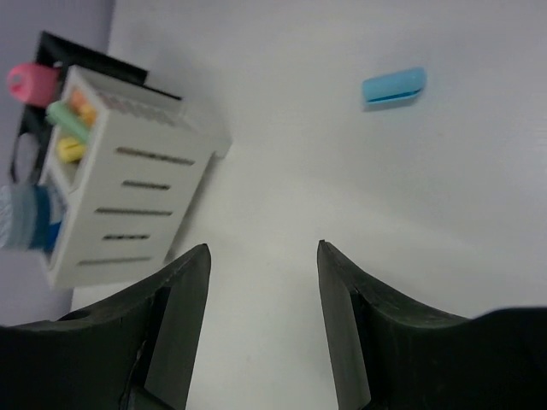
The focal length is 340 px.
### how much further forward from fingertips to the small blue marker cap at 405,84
Estimated 0.127 m.

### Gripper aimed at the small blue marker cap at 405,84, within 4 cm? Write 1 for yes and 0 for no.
0

